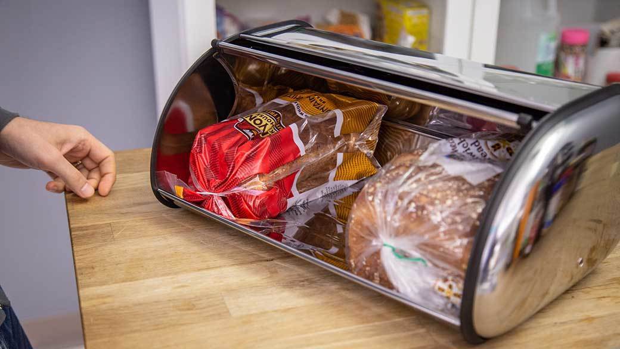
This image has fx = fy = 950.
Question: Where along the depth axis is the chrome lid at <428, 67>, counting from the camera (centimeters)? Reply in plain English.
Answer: 95.4 centimetres.

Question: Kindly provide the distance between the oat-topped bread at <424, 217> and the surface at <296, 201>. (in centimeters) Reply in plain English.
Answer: About 24.7 centimetres.

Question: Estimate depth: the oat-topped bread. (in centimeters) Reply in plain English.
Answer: 87.9 centimetres from the camera.

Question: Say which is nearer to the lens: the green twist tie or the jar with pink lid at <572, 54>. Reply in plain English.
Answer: The green twist tie is in front.

